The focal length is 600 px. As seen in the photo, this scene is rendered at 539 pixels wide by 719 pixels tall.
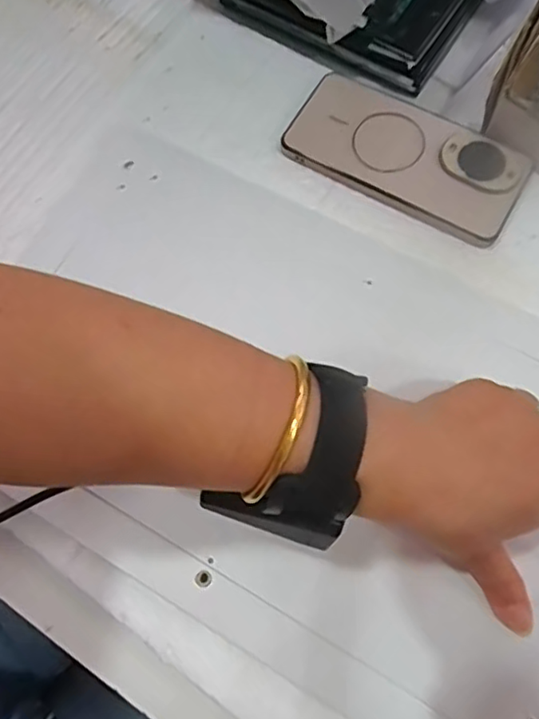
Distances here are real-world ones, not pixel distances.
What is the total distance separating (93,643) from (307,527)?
6.65 inches

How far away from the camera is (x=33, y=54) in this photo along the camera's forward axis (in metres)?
0.466

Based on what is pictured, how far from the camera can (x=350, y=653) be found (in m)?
0.323

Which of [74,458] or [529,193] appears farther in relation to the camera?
[529,193]

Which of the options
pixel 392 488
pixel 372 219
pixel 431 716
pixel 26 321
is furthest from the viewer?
pixel 372 219

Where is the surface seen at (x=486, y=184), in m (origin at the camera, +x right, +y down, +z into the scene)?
(0.148, -0.120, 0.410)

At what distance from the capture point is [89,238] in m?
0.396

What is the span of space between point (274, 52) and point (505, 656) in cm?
43.0

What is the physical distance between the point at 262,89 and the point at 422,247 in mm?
172

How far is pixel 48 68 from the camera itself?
0.461m

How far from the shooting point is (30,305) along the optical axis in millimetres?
208

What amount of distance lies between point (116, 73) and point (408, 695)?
460mm

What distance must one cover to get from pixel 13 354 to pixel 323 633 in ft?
0.743

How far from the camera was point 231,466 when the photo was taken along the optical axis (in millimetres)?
230

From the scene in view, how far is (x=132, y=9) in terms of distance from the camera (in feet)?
1.562

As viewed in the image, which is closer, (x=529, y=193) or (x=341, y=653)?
(x=341, y=653)

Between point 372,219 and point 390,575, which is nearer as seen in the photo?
point 390,575

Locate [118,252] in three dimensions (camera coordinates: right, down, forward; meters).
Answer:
(-0.100, -0.071, 0.393)

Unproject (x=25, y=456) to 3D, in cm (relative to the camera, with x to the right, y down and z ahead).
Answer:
(-8.7, 3.4, 21.2)

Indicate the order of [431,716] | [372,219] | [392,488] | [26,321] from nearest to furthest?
[26,321]
[392,488]
[431,716]
[372,219]

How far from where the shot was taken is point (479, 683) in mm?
314

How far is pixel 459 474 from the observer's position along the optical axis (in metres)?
0.259

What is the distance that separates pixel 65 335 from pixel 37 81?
34.4cm
